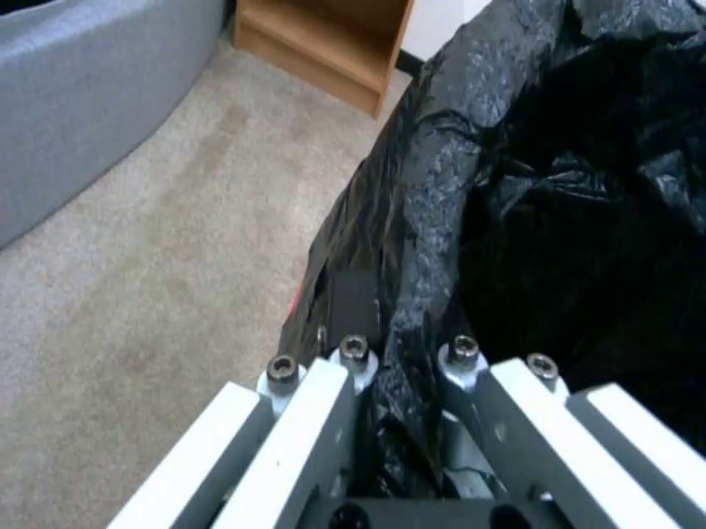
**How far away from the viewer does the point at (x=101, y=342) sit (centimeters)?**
About 42.3 centimeters

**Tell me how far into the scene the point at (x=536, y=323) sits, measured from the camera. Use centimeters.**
About 23.4 centimeters

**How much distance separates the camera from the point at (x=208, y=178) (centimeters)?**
About 62.5 centimeters

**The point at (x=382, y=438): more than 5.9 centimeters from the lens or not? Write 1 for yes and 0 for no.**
1

